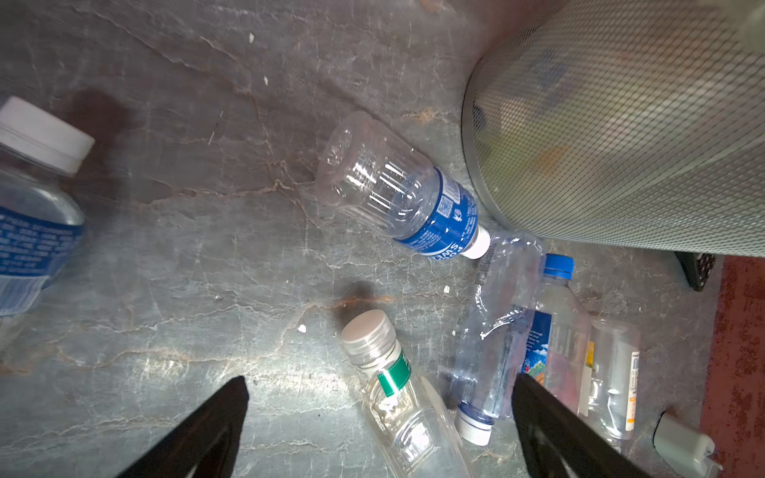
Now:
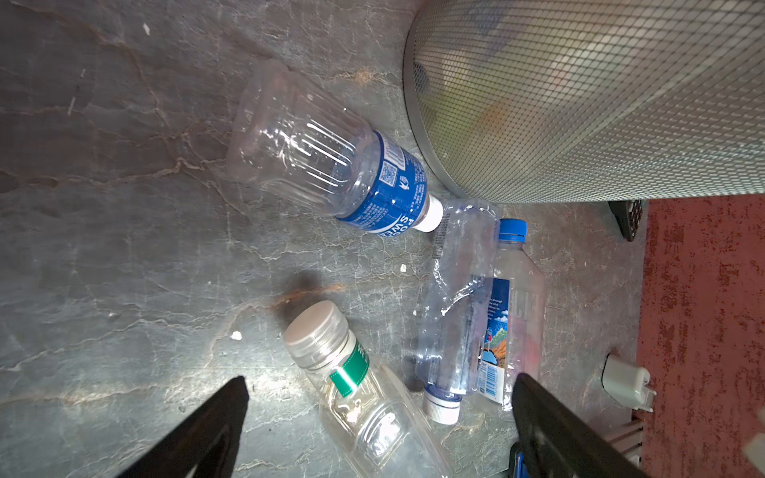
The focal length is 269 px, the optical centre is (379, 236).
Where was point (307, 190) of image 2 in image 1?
[376, 215]
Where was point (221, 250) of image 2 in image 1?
[299, 256]
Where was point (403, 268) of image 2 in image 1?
[446, 289]
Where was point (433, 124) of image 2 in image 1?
[487, 160]
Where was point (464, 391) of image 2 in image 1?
[497, 415]
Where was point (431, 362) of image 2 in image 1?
[466, 383]
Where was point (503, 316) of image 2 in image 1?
[543, 349]
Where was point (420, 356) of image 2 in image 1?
[455, 375]
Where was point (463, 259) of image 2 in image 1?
[505, 288]
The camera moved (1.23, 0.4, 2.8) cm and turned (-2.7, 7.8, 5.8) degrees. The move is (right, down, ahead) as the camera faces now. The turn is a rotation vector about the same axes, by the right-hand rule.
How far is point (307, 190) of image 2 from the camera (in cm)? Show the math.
Same point in image 1: (376, 215)
Lens distortion: small
Corrected for the turn = (376, 215) rotated by (2.7, -7.8, -5.8) degrees = (336, 204)
Shift in x = 336 - 307 = 29 px
Pixels from centre = 336 - 379 = -43 px
Depth = (focal length × move right - pixels from centre × move ahead) / shift = (269 × 1.23 - (-43) × 2.8) / 29 = (330.87 - (-120.4)) / 29 = 451.27 / 29 = 15.6 cm
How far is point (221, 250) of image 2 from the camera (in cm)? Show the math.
Same point in image 1: (299, 256)
Lens distortion: small
Corrected for the turn = (299, 256) rotated by (2.7, -7.8, -5.8) degrees = (260, 254)
Shift in x = 260 - 221 = 39 px
Pixels from centre = 260 - 379 = -119 px
Depth = (focal length × move right - pixels from centre × move ahead) / shift = (269 × 1.23 - (-119) × 2.8) / 39 = (330.87 - (-333.2)) / 39 = 664.07 / 39 = 17.0 cm
